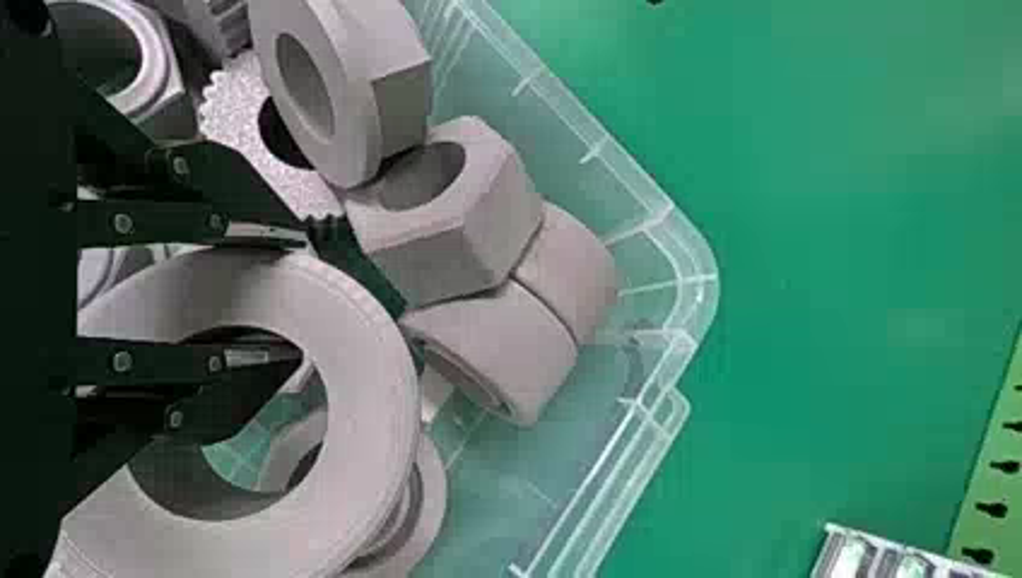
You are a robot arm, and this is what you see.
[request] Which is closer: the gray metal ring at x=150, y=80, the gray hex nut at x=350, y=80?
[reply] The gray hex nut.
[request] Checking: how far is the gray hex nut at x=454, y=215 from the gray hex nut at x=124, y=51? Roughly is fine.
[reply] Approximately 22 cm.
